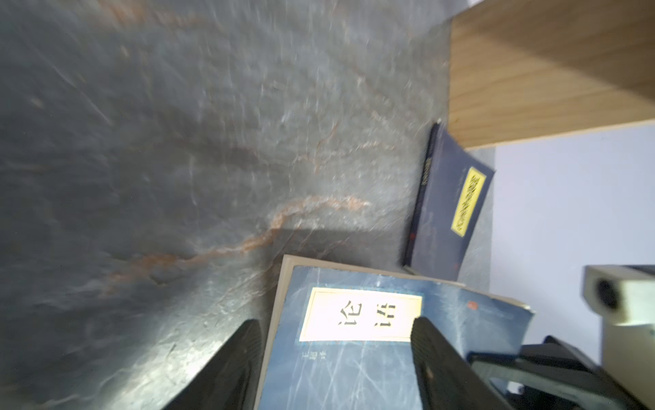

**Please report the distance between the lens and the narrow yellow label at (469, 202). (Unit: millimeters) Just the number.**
339

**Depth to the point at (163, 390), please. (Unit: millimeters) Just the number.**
104

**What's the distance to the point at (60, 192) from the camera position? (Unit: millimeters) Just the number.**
83

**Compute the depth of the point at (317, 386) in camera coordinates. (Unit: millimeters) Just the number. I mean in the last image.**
138

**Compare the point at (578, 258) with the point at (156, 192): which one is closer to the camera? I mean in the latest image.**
point at (156, 192)

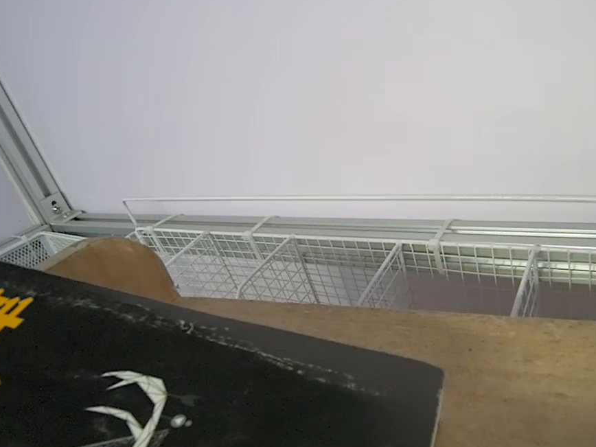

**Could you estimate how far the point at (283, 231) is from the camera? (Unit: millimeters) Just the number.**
452

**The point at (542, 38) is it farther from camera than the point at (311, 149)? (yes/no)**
No

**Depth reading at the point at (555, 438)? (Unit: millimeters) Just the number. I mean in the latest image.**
134

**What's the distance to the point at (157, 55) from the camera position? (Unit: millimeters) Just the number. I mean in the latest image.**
474

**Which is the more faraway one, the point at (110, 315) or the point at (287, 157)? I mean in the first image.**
point at (287, 157)

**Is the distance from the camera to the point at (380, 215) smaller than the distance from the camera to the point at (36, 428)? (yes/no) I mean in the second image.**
No

